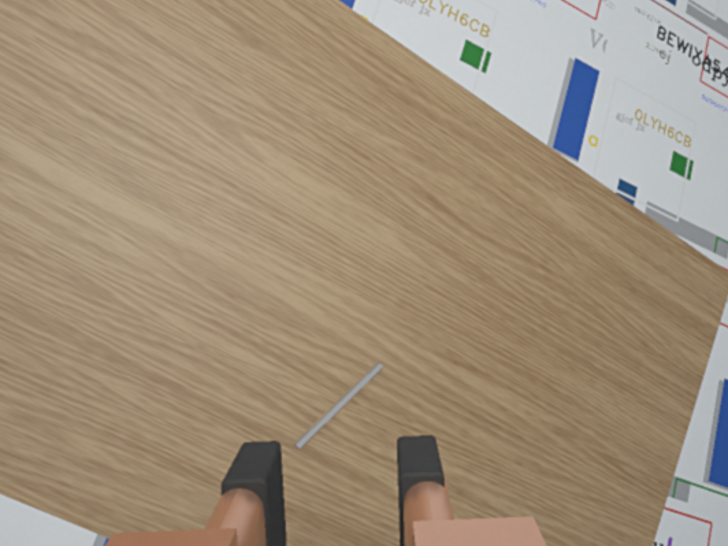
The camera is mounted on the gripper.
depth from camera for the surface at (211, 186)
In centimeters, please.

About 33.7 centimeters

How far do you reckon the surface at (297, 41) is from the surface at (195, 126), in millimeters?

About 82 millimeters

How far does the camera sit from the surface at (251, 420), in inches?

About 12.8 inches

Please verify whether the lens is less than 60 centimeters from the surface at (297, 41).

Yes

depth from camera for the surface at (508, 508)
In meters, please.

About 0.362 meters

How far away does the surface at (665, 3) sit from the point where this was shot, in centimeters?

About 46.6 centimeters

